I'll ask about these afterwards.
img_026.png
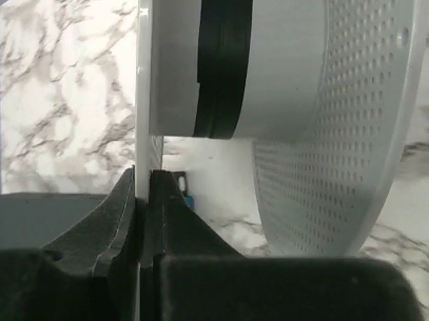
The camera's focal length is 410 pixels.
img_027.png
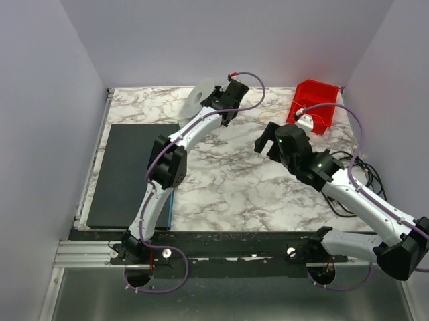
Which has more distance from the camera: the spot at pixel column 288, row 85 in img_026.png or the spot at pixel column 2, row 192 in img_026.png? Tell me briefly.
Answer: It would be the spot at pixel column 2, row 192 in img_026.png.
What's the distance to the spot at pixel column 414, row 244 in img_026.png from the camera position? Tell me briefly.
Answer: Roughly 24.1 centimetres.
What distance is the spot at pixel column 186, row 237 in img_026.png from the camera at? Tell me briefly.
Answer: About 8.8 centimetres.
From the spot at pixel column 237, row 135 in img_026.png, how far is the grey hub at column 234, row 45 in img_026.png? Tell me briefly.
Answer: Around 4.0 centimetres, point to point.
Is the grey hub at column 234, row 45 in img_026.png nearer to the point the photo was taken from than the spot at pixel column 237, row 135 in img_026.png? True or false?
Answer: True
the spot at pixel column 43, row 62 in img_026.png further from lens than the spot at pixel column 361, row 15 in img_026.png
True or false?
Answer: True
